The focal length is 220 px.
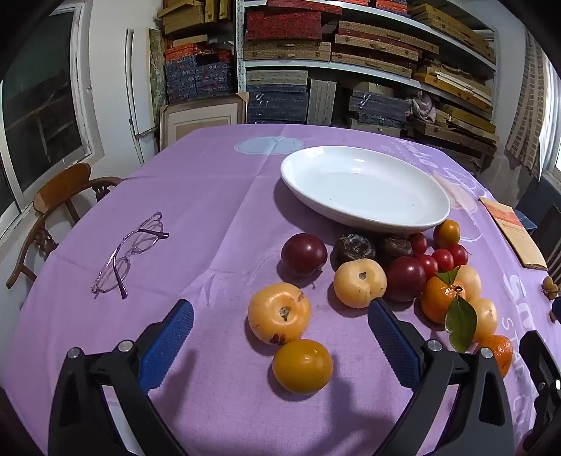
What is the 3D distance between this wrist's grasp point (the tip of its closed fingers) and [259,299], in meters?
0.020

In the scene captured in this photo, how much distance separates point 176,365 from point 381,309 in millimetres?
151

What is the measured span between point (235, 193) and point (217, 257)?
0.433 ft

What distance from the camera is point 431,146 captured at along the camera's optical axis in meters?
1.107

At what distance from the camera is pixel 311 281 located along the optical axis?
7.76 inches

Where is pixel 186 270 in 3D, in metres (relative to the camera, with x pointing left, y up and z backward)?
(0.098, -0.032, -0.205)

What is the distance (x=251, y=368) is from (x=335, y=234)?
17.1 centimetres

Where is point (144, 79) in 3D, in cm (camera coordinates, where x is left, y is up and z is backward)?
(94.1, 109.4, -93.7)

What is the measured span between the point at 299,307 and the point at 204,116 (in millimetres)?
1446

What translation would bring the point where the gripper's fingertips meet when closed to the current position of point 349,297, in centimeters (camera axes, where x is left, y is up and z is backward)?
(-5.4, -1.1, -3.0)

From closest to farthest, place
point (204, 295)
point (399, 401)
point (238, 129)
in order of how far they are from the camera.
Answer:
point (399, 401) < point (204, 295) < point (238, 129)

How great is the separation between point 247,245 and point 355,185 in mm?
200

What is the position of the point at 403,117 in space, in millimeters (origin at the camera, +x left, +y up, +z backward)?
(-828, 827, -1124)

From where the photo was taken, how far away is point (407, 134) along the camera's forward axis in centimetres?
121.4

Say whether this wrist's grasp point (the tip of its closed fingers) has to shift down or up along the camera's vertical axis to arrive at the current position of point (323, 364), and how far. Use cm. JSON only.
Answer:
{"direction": "down", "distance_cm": 4.0}

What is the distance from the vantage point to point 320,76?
112.6 cm

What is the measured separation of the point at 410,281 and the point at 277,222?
6.52 inches

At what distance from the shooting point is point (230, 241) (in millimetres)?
237

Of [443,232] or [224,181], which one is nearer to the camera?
[443,232]

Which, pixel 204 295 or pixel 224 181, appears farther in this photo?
pixel 224 181

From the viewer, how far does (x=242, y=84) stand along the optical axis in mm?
1129

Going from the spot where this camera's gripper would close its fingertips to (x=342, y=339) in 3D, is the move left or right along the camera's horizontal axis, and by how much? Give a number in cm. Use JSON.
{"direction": "right", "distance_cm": 4.9}

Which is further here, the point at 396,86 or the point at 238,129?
the point at 396,86

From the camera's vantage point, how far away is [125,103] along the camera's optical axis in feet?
2.932

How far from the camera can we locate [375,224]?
199 mm

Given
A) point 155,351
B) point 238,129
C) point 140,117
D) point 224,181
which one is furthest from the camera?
point 140,117

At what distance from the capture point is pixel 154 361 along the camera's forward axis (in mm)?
62
